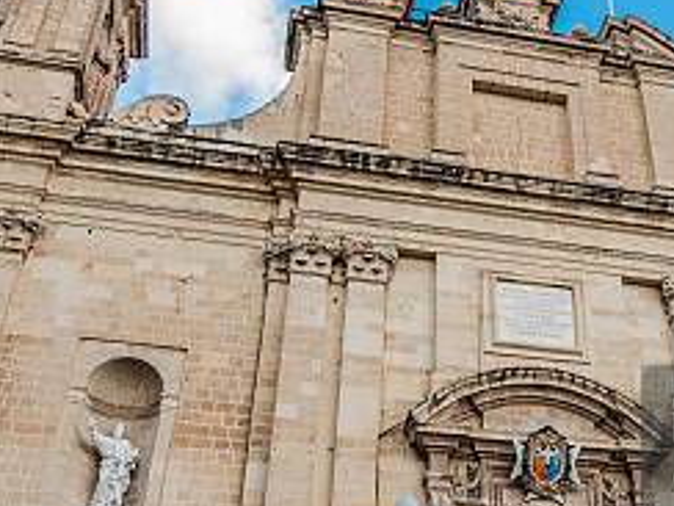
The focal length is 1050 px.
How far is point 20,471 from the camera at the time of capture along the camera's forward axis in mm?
13208

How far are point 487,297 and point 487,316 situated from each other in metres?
0.33

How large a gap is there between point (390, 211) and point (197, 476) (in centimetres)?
483

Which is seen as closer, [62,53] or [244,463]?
[244,463]

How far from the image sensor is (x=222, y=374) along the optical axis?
14313mm

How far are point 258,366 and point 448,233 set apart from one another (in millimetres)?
3520

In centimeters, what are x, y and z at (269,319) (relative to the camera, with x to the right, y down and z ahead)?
(-89, 91, 1470)

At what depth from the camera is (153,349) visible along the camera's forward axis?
14464 millimetres

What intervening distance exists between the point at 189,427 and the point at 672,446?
6.51 meters

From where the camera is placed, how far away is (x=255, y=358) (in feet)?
47.5

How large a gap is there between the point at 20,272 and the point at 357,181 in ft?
15.7

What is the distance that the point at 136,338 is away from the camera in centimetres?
1450

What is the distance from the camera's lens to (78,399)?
14018mm

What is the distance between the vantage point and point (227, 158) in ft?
52.9

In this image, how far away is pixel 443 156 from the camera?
16731 mm

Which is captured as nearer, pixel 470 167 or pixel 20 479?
pixel 20 479

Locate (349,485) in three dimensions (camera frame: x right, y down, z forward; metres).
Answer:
(0.18, 2.87, 13.07)

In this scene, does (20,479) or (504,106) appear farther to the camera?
(504,106)

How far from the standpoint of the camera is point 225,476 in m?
13.5

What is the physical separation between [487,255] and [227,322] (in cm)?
391

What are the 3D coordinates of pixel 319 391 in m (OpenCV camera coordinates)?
(-0.21, 1.80, 13.89)
